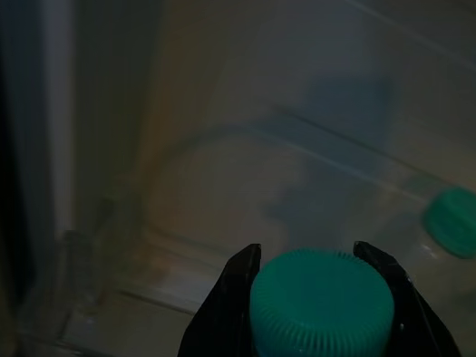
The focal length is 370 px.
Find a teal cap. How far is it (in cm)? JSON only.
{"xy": [321, 305], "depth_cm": 6.8}
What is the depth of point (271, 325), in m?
0.066
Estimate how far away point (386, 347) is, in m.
0.071
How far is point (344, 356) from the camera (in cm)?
6.3
